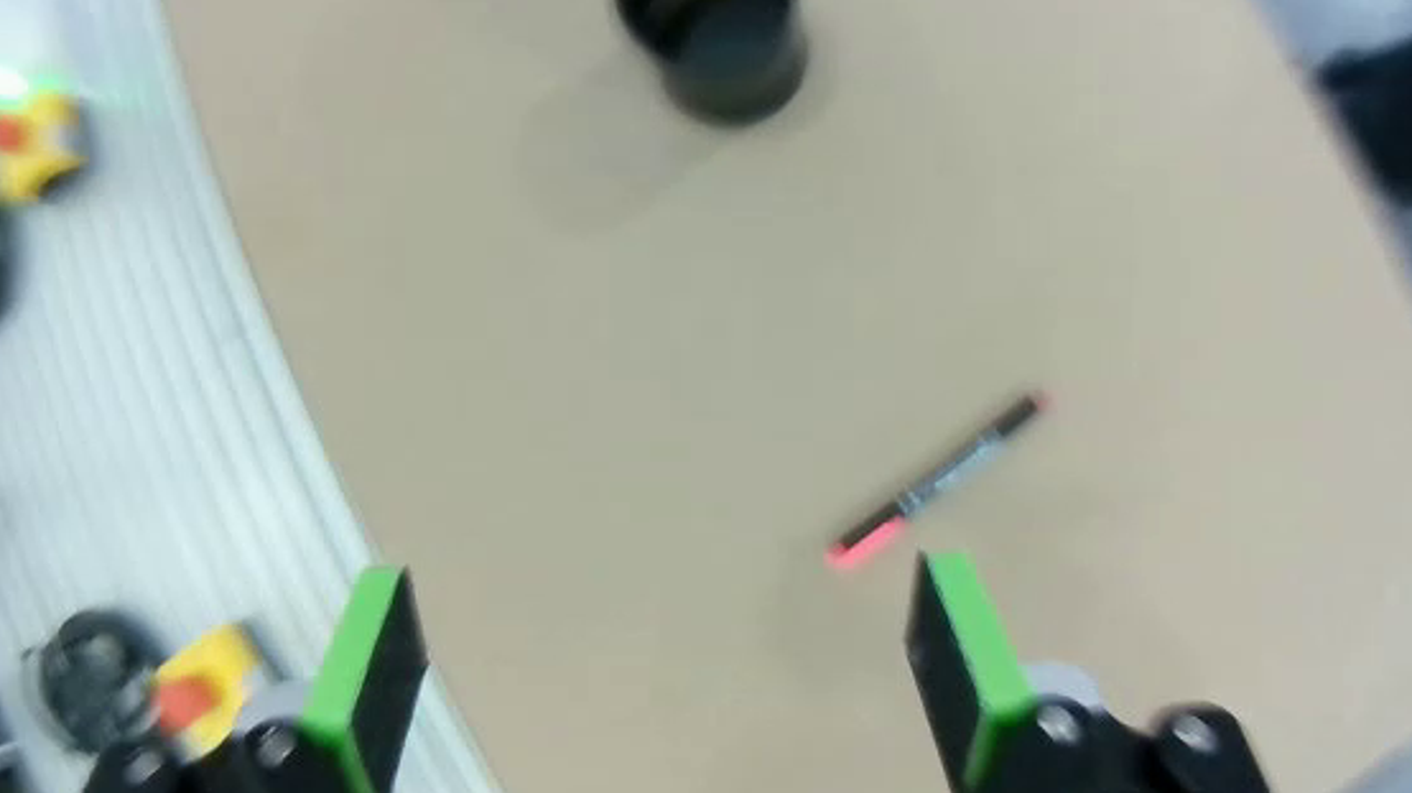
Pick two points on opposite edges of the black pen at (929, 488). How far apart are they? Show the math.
Actual size ≈ 13.4 cm
Endpoints: (831, 564), (1043, 401)
Size in the image = √((1043 − 831)² + (564 − 401)²) = 267 px
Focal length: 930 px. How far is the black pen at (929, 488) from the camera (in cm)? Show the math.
Distance from the camera = focal length × actual size ÷ size in the image = 930 × 13.4 ÷ 267 = 46.7 cm
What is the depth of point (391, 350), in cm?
51.2
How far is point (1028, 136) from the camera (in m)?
0.45
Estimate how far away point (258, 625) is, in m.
0.67
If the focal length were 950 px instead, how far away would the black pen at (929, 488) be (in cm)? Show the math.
Distance from the camera = focal length × actual size ÷ size in the image = 950 × 13.4 ÷ 267 = 47.7 cm
